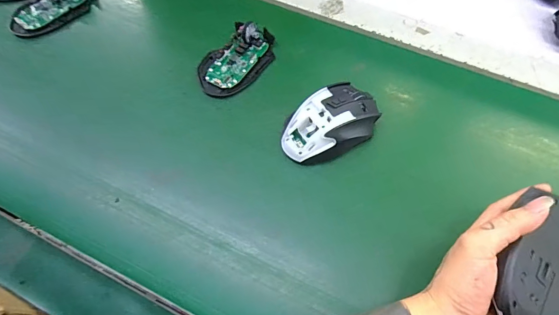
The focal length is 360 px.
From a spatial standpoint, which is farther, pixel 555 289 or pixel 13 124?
pixel 13 124

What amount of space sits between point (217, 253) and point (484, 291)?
239 millimetres

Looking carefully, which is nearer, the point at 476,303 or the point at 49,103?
the point at 476,303

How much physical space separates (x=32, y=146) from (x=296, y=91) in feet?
1.033

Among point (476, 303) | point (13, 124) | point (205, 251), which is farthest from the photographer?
point (13, 124)

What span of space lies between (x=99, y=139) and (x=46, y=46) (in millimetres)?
181

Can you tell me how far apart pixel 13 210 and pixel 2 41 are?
0.867 feet

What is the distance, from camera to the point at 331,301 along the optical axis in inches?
12.65

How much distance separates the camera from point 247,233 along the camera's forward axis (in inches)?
14.39

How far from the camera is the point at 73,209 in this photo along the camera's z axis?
40.5 centimetres

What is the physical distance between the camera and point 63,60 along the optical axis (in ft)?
1.667

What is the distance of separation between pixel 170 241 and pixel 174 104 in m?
0.173

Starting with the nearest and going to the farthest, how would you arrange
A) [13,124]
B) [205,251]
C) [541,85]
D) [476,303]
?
[476,303] → [205,251] → [541,85] → [13,124]

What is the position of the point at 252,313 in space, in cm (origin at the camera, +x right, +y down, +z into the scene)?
(-2.3, 14.4, 32.4)

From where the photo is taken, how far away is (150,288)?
348 mm

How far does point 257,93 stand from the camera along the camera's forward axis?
1.501 feet

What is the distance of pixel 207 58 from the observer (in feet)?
1.582

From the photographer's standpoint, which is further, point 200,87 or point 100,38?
point 100,38

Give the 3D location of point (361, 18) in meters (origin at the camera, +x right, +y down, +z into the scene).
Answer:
(0.116, -0.191, 0.497)

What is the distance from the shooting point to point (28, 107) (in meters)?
0.480

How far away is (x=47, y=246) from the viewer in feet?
1.259

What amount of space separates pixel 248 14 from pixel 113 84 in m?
0.201

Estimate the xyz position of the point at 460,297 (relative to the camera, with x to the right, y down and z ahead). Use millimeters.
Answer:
(127, 98, 232)
